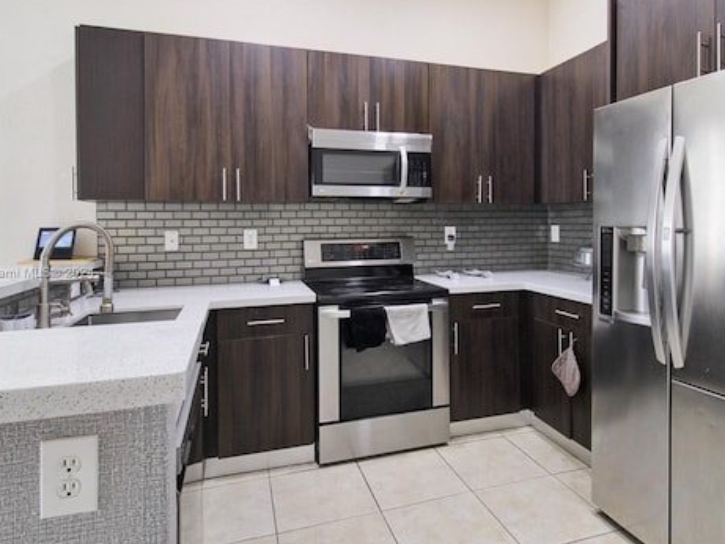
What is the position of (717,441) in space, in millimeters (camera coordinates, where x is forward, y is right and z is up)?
(1600, 1180, -561)

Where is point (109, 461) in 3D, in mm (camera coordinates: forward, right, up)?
(807, -386, -291)

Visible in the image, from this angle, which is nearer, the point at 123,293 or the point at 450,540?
the point at 450,540

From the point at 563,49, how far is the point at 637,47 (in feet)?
5.29

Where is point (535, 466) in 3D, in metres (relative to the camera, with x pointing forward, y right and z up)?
(2.66, 0.93, -1.04)

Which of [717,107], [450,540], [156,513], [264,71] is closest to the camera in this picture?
[156,513]

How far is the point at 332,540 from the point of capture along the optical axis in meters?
2.10

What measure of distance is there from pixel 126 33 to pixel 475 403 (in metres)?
2.80

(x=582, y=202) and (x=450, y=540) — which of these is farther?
(x=582, y=202)

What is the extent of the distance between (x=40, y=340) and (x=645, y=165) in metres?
1.96

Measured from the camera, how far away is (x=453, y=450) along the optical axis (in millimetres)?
2896

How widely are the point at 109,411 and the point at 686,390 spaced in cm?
179

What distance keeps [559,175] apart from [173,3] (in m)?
2.53

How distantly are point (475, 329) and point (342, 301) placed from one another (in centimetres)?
86

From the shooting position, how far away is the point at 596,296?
6.92 feet

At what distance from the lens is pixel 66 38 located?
290cm

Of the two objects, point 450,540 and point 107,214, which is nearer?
point 450,540

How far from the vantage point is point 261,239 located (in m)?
3.23

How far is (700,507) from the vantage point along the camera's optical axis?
1665mm

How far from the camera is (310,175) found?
9.61 feet

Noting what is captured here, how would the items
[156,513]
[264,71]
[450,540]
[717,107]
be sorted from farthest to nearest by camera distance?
[264,71], [450,540], [717,107], [156,513]

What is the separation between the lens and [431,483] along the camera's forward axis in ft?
8.31

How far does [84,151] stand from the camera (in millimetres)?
2674
